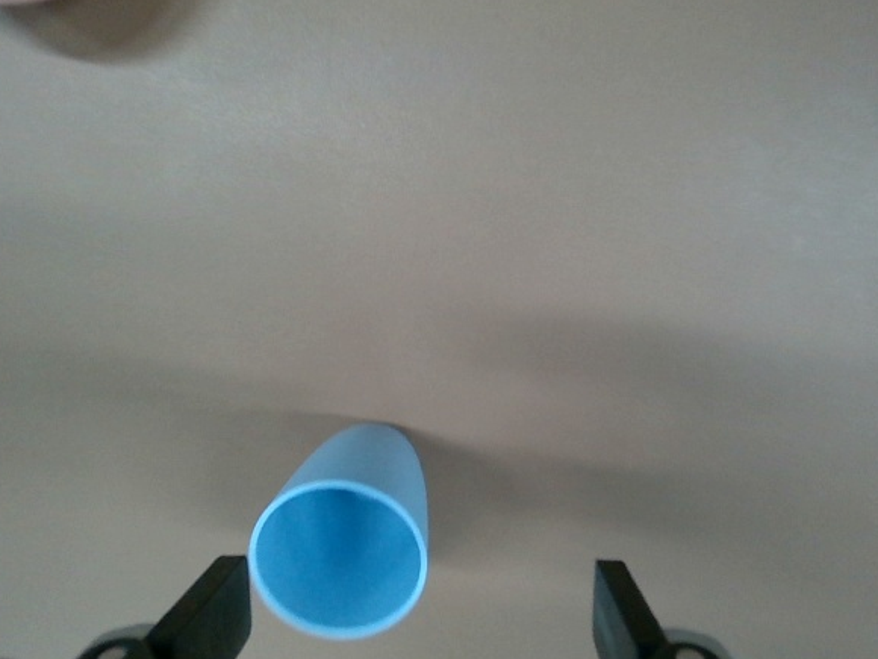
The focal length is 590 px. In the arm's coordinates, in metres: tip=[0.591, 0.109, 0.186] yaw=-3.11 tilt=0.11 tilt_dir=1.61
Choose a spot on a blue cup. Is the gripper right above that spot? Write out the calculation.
Blue cup: at (338, 546)
Going straight down, the gripper lands at: (443, 390)
Error right in the image ≈ -0.057 m
Error up in the image ≈ -0.073 m
Image right, in the arm's axes = (cos(yaw), sin(yaw)) = (cos(-3.11), sin(-3.11)) = (-1.000, -0.032)
Image up, in the arm's axes = (-sin(yaw), cos(yaw)) = (0.032, -1.000)
Move = error right × image right + error up × image up = -0.057 × (-1.000, -0.032) + (-0.073) × (0.032, -1.000) = (0.055, 0.075) m
Goal = tip + move = (0.591, 0.109) + (0.055, 0.075) = (0.646, 0.184) m
Distance to move = √(0.055² + 0.075²) = 0.093 m
Lined up (within 0.02 m)? 0.093 ≥ 0.02, so no
